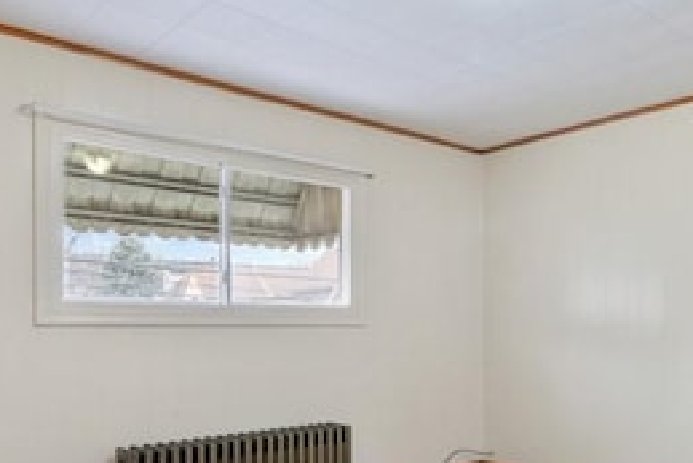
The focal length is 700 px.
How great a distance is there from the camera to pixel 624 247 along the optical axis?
4.52 m

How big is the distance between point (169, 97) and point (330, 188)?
3.81ft

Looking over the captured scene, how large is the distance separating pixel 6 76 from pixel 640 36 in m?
3.04

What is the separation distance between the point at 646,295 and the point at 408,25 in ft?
7.62

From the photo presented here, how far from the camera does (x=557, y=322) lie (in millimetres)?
4916

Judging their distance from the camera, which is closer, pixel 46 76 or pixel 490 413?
pixel 46 76

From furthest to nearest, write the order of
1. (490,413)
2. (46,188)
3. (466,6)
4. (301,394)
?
(490,413)
(301,394)
(46,188)
(466,6)

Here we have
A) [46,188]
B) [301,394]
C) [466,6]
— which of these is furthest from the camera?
[301,394]

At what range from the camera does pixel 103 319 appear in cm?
383

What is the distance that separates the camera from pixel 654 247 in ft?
14.2

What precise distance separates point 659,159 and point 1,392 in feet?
12.9

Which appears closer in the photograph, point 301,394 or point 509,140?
point 301,394

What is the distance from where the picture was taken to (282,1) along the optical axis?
3301 mm

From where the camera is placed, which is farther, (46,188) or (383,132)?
(383,132)

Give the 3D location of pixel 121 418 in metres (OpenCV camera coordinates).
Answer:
(-1.14, 1.01, 3.82)

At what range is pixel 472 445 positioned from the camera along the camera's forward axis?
17.4ft

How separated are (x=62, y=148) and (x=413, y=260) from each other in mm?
2371

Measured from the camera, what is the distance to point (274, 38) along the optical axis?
3.71m

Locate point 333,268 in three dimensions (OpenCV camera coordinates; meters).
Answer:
(-0.05, 0.28, 4.85)

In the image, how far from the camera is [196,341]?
4.13 meters

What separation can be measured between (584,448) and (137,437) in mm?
2896

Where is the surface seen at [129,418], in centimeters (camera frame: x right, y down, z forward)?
(-111, 102, 384)

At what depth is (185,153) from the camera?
167 inches
